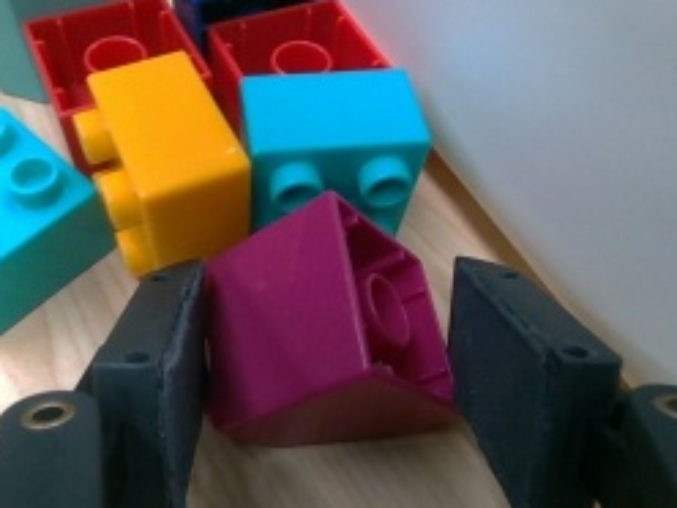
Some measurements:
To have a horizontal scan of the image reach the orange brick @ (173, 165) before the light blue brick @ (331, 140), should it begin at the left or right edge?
Left
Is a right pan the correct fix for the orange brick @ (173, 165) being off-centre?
No
